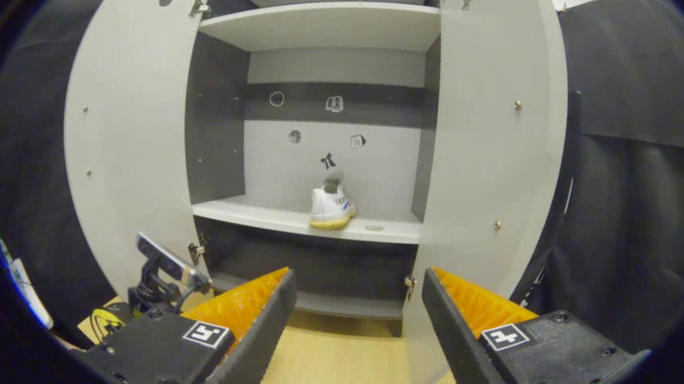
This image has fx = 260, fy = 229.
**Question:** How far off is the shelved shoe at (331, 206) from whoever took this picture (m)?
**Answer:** 0.439 metres

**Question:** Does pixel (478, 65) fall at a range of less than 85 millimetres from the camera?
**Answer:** no

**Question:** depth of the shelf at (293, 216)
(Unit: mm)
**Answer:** 514 millimetres

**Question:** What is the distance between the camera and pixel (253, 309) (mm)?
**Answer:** 101 millimetres

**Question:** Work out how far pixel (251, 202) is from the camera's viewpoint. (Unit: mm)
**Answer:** 626 millimetres

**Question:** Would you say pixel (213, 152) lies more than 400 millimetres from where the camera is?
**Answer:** yes

